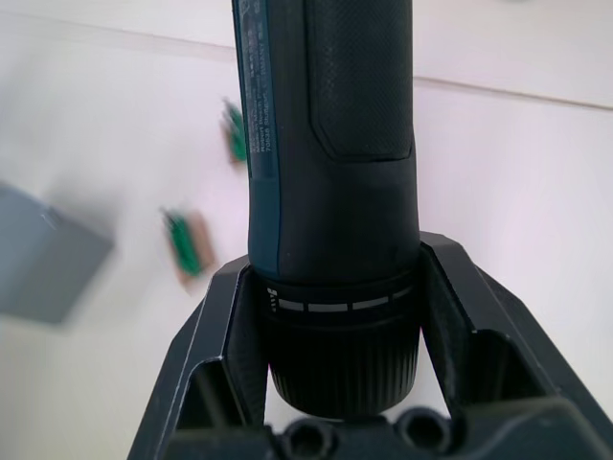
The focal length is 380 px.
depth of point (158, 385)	6 cm
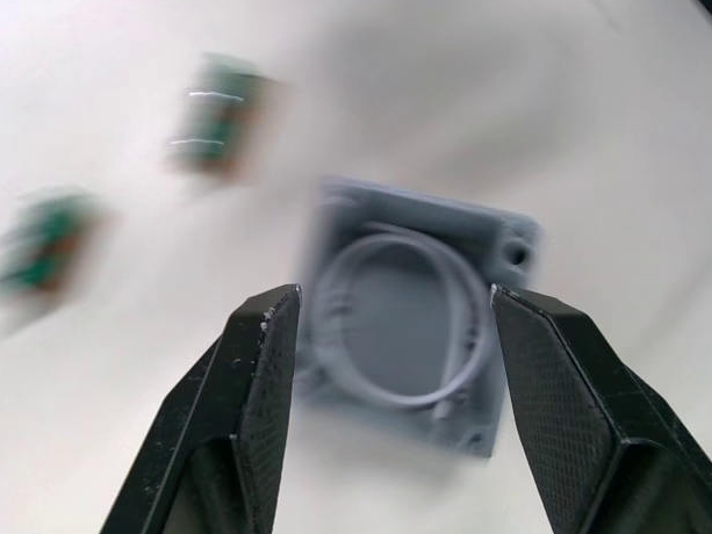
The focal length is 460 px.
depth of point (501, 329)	10 cm
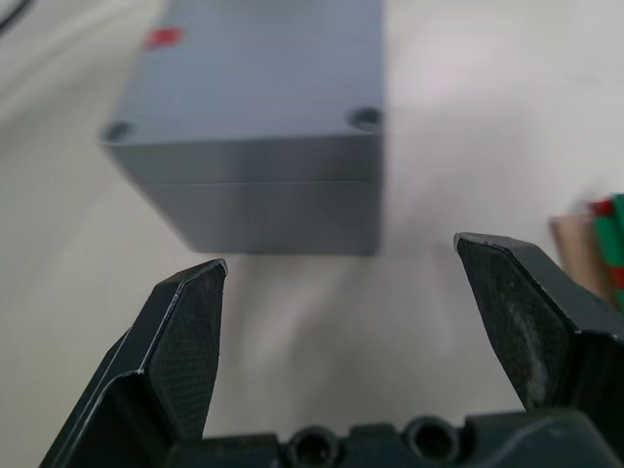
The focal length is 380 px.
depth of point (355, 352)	11 cm
